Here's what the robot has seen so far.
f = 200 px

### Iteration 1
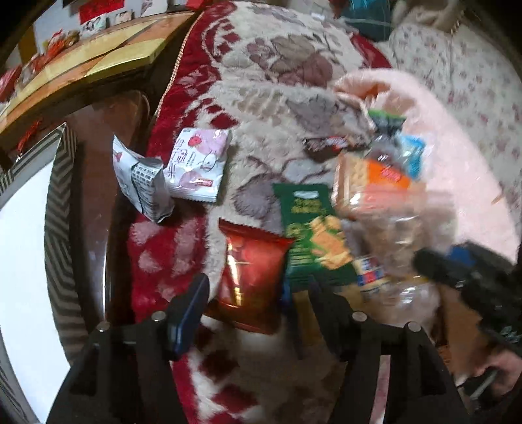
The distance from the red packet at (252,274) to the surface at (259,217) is 0.06m.
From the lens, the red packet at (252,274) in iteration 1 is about 0.12m away.

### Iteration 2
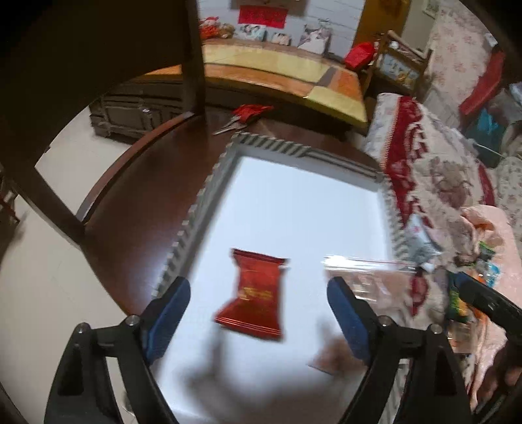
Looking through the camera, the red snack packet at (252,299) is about 0.14m away.

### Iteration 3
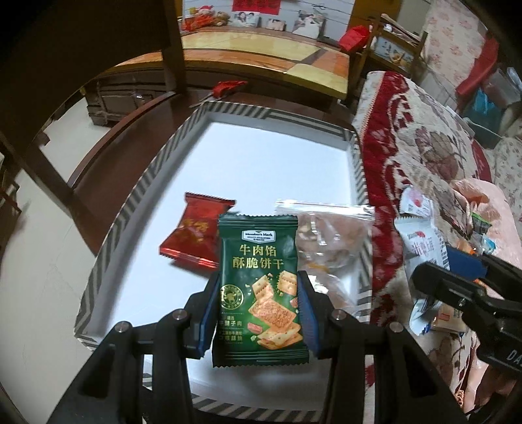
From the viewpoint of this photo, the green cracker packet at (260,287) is 0.11m away.
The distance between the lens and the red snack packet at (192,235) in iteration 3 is 0.15m.
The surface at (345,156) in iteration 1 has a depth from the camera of 0.17m.

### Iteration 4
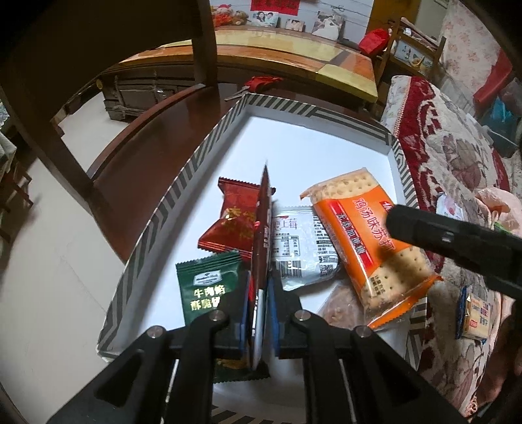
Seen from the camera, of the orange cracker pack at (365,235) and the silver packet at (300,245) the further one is the silver packet.
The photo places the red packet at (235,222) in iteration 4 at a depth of 0.14m.
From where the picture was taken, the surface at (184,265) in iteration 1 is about 0.14m away.
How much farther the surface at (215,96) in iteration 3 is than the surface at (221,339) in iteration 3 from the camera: 0.23m.
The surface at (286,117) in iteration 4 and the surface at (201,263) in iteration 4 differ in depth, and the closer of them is the surface at (201,263) in iteration 4.
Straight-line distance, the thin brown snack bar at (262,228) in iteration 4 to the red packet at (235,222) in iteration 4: 0.03m.
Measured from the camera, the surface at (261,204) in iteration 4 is 0.14m away.
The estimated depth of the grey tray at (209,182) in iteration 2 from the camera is 0.20m.
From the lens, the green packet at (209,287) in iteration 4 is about 0.13m away.
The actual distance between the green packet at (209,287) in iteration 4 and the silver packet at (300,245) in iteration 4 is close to 0.07m.
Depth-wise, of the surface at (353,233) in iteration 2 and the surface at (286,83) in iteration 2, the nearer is the surface at (353,233) in iteration 2.
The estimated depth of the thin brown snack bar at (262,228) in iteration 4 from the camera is 0.12m.
